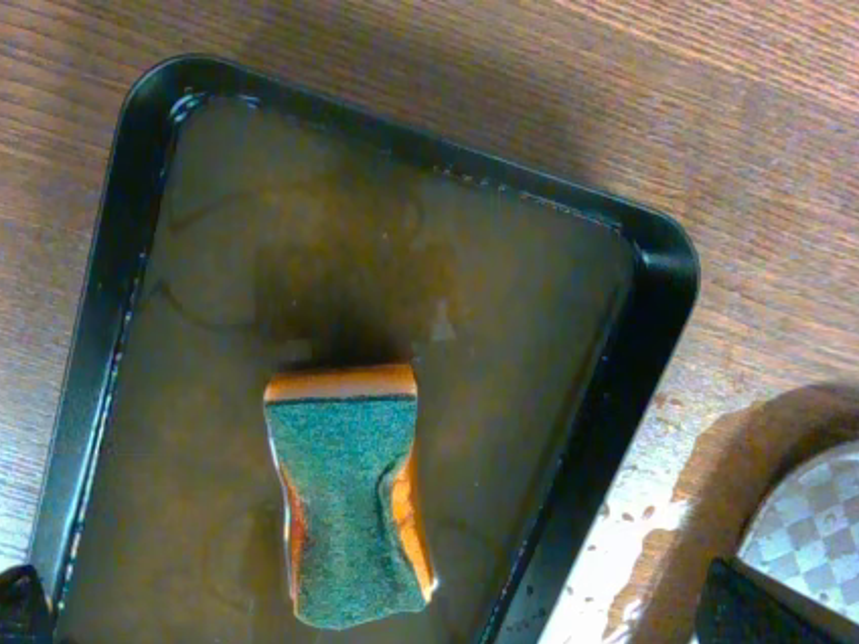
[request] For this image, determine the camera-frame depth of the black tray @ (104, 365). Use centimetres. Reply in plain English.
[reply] The black tray @ (104, 365) appears at a camera distance of 24.7 cm.
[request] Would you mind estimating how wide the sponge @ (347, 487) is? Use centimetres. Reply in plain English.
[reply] The estimated width of the sponge @ (347, 487) is 4.9 cm.
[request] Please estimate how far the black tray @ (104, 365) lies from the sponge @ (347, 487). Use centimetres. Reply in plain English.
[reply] The black tray @ (104, 365) and the sponge @ (347, 487) sit about 10.2 cm from each other.
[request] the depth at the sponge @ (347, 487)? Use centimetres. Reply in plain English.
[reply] Along the camera's viewing axis, the sponge @ (347, 487) is 23.7 cm out.
